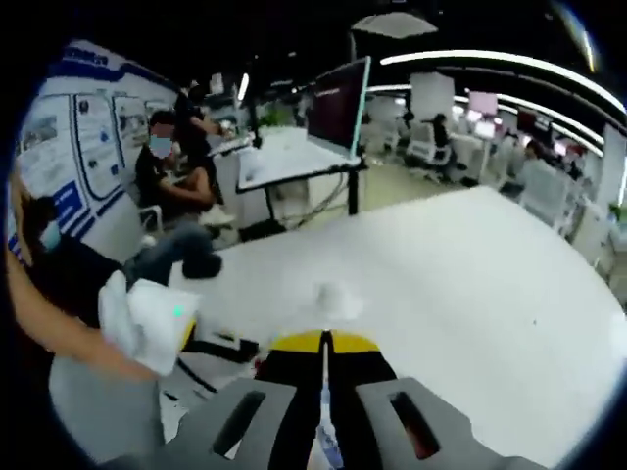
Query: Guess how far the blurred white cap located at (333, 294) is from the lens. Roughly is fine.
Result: about 13 in
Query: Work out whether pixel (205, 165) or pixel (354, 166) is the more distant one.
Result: pixel (205, 165)
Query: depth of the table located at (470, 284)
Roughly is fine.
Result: about 12 in
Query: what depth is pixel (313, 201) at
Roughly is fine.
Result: about 77 in
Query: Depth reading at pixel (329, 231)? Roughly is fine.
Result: about 19 in
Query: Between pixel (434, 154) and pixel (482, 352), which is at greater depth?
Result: pixel (434, 154)
